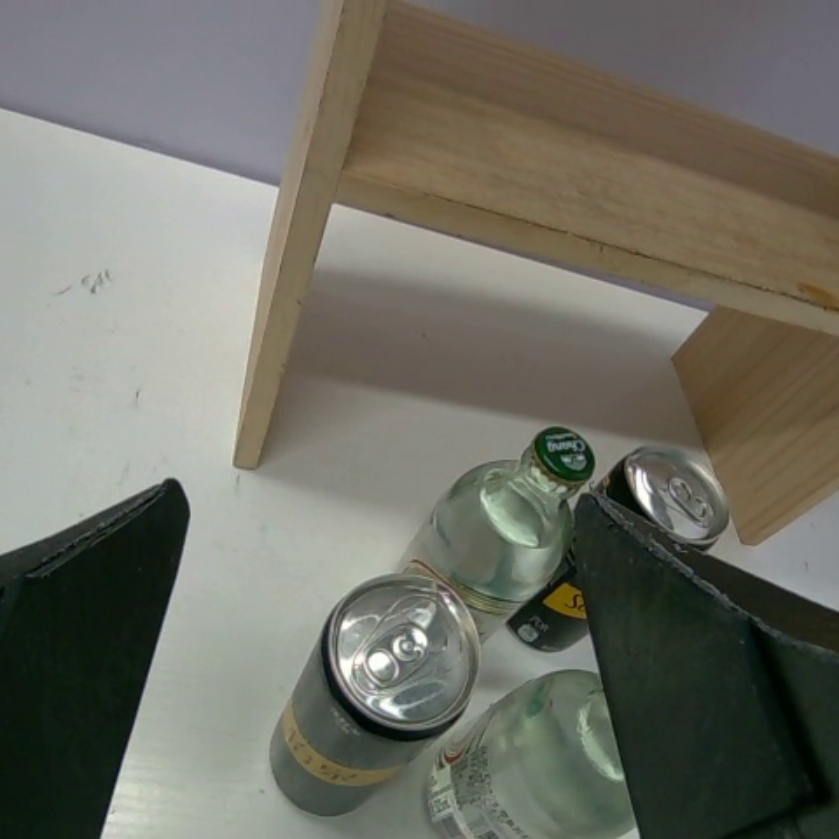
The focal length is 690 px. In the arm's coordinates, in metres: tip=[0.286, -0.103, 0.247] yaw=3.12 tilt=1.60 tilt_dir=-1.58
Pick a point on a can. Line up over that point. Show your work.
Can: pixel (390, 673)
Spot straight below the gripper: (224, 774)
Gap right in the image ≈ 0.034 m
Gap up in the image ≈ 0.002 m
Image right, in the arm's axes = (cos(yaw), sin(yaw)) = (cos(3.12), sin(3.12)) = (-1.000, 0.022)
Image up, in the arm's axes = (-sin(yaw), cos(yaw)) = (-0.022, -1.000)
Move = gap right * image right + gap up * image up = 0.034 * (-1.000, 0.022) + 0.002 * (-0.022, -1.000) = (-0.034, -0.001) m
Target = tip + move = (0.286, -0.103) + (-0.034, -0.001) = (0.252, -0.104) m
Length of the move = sqrt((-0.034)^2 + (-0.001)^2) = 0.034 m
Lined up to begin with (within 0.02 m)? 0.034 >= 0.02, so no
